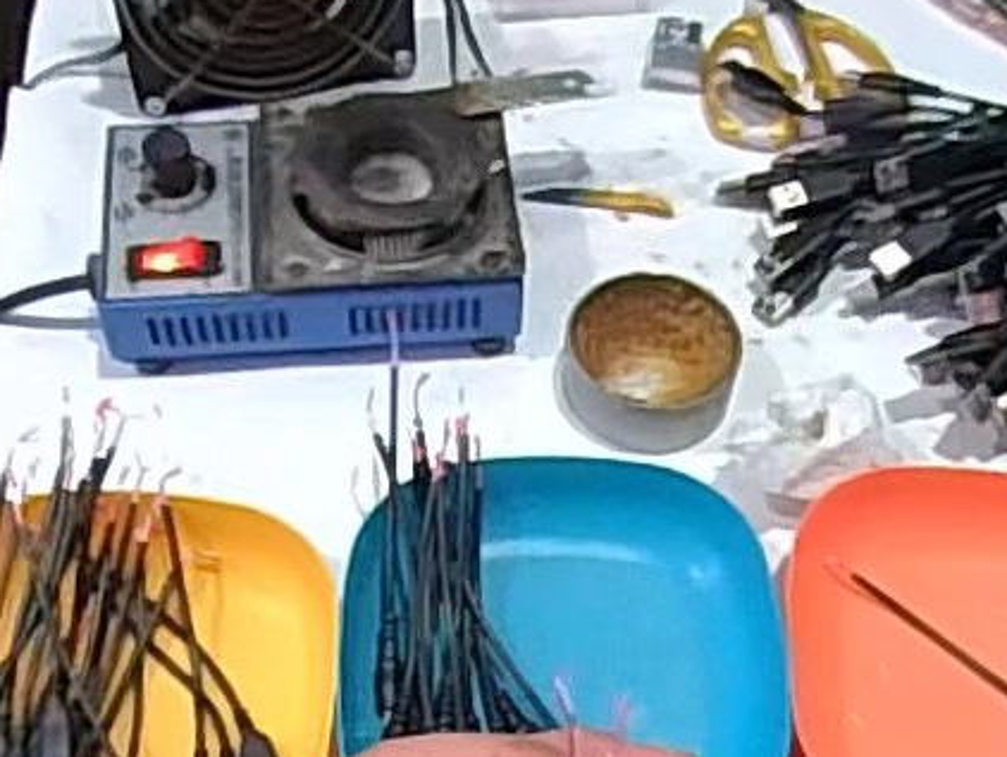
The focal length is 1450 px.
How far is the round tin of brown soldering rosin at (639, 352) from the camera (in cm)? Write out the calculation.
Opposite edges: (561, 359), (742, 359)
Actual span ≈ 6.8 cm
Apparent span = 742 - 561 = 181 px
Distance = focal length × actual span / apparent span = 1450 × 6.8 / 181 = 54.5 cm
